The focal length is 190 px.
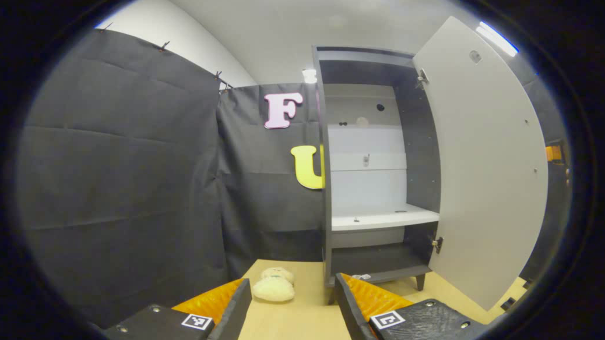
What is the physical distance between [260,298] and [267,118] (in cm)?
126.4

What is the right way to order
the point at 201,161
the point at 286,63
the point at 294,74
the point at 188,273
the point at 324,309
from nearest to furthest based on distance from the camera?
the point at 324,309
the point at 188,273
the point at 201,161
the point at 286,63
the point at 294,74

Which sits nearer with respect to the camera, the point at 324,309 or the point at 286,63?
the point at 324,309

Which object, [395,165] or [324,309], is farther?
[395,165]

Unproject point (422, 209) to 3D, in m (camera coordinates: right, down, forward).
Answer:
(0.440, 0.155, 0.562)

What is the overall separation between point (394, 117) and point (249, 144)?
91.0 cm

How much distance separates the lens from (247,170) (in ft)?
3.756

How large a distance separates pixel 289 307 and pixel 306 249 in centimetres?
57.8

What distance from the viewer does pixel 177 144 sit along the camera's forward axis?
2.779ft

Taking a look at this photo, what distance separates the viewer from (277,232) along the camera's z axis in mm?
1064

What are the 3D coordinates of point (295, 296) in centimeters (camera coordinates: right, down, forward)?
(-1.3, 53.3, 54.2)

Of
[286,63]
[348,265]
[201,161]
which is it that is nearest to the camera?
[348,265]

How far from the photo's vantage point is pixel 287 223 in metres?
1.071

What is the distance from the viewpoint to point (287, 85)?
1414 millimetres

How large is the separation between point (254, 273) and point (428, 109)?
1054 millimetres

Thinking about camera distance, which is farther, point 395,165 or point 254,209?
point 254,209

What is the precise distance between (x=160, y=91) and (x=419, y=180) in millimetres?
1330

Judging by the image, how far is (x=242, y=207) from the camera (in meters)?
1.084

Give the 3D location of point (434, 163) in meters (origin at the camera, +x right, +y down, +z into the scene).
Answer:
(0.438, -0.033, 0.504)

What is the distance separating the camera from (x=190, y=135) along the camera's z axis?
952mm

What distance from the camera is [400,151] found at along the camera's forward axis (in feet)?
2.461

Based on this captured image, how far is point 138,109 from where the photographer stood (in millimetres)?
580

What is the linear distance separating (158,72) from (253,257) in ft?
4.671
